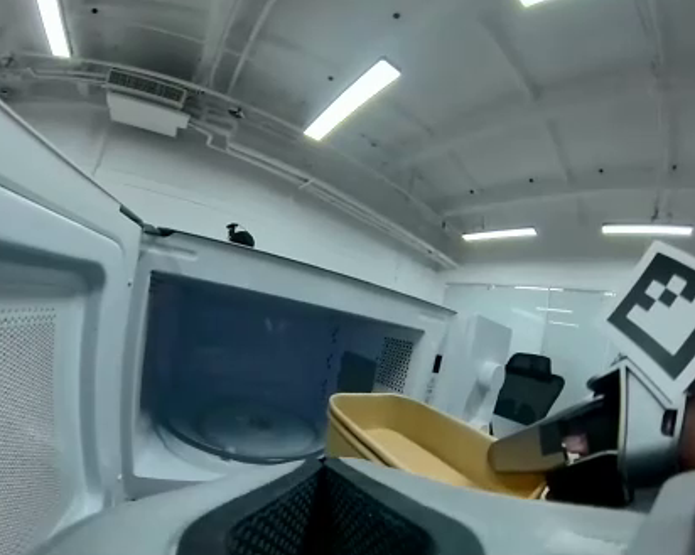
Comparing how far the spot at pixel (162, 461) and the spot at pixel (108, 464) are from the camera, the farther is the spot at pixel (162, 461).
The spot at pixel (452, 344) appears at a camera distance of 0.30 m.
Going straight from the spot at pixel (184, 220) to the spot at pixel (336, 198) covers 2.19 m.
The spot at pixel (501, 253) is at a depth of 5.02 m.
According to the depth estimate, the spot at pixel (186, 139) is 3.02 m from the camera.
